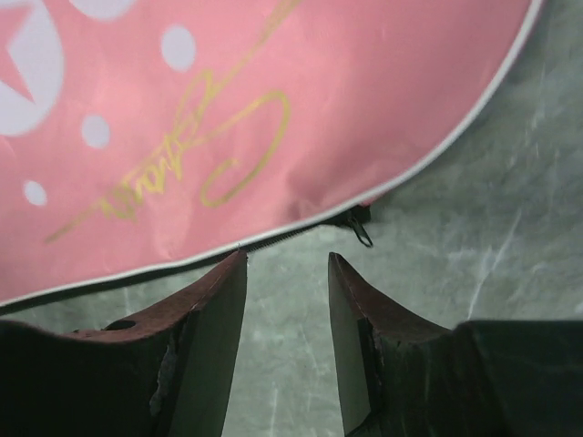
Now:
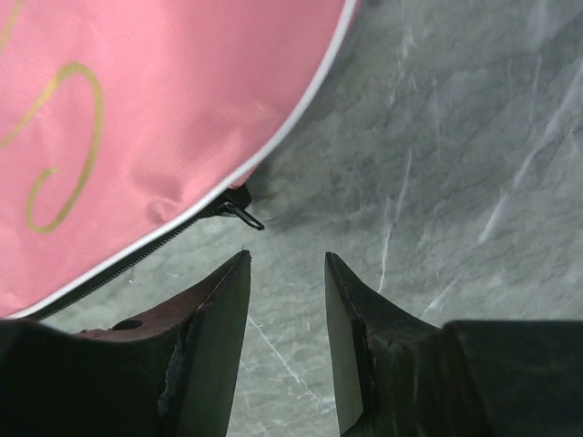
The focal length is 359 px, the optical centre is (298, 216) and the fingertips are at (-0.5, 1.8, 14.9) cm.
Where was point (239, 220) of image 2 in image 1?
[353, 235]
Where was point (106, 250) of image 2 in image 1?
[250, 230]
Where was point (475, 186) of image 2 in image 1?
[580, 256]
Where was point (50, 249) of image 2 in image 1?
[210, 219]
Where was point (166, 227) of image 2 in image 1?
[300, 223]
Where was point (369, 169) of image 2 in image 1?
[477, 217]
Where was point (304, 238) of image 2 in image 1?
[403, 265]
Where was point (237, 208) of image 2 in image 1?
[358, 223]
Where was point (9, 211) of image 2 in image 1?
[191, 185]
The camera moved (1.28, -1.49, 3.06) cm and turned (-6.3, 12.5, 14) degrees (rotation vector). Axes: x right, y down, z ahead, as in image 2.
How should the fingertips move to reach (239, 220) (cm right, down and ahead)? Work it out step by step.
Match in image 1: (353, 235)
Lens distortion: small
Without the rotation = (353, 235) rotated by (6.3, -12.5, -14) degrees = (273, 191)
Shift in x = 273 - 239 = 34 px
Pixels from centre = 273 - 298 = -25 px
Depth = (focal length × move right - pixels from centre × move ahead) / shift = (359 × 1.28 - (-25) × 3.06) / 34 = (459.52 - (-76.5)) / 34 = 536.02 / 34 = 15.8 cm
Right of the camera = (x - centre x) × depth / focal length = (239 - 298) × 15.8 / 359 = -2.6 cm
Down from the camera = (y - centre y) × depth / focal length = (220 - 216) × 15.8 / 359 = 0.2 cm
From the fingertips = (right, down, depth) - fingertips = (-2.6, 0.2, 15.8) - (-0.5, 1.8, 14.9) = (-2.1, -1.6, 0.9) cm
Between the fingers? no
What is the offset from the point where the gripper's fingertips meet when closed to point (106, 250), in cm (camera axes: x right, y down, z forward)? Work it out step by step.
Match in image 1: (250, 230)
Lens distortion: small
Without the rotation = (250, 230) rotated by (6.3, -12.5, -14) degrees = (168, 212)
Shift in x = 168 - 106 = 62 px
Pixels from centre = 168 - 298 = -130 px
Depth = (focal length × move right - pixels from centre × move ahead) / shift = (359 × 1.28 - (-130) × 3.06) / 62 = (459.52 - (-397.8)) / 62 = 857.32 / 62 = 13.8 cm
Right of the camera = (x - centre x) × depth / focal length = (106 - 298) × 13.8 / 359 = -7.4 cm
Down from the camera = (y - centre y) × depth / focal length = (250 - 216) × 13.8 / 359 = 1.3 cm
From the fingertips = (right, down, depth) - fingertips = (-7.4, 1.3, 13.8) - (-0.5, 1.8, 14.9) = (-6.9, -0.5, -1.1) cm
Between the fingers? no
